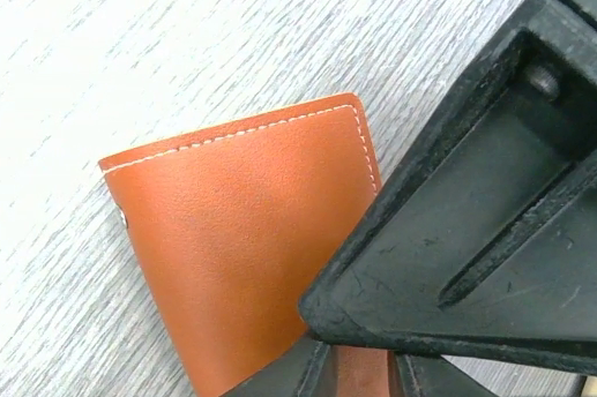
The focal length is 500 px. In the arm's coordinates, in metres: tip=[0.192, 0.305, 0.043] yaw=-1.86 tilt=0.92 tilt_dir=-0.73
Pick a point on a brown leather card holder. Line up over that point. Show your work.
Brown leather card holder: pixel (244, 195)
Going straight down, the gripper lands at: (314, 309)
Offset right in the image ≈ -0.033 m
Offset up in the image ≈ 0.037 m
Image right, in the arm's axes = (cos(yaw), sin(yaw)) = (cos(-1.86), sin(-1.86)) = (-0.285, -0.958)
Image up, in the arm's axes = (-sin(yaw), cos(yaw)) = (0.958, -0.285)
Move = offset right × image right + offset up × image up = -0.033 × (-0.285, -0.958) + 0.037 × (0.958, -0.285) = (0.045, 0.021) m
New position = tip + move = (0.192, 0.305) + (0.045, 0.021) = (0.237, 0.326) m
Length of the move = √(0.045² + 0.021²) = 0.050 m
Lined up before the move (within 0.02 m)? 0.050 ≥ 0.02, so no
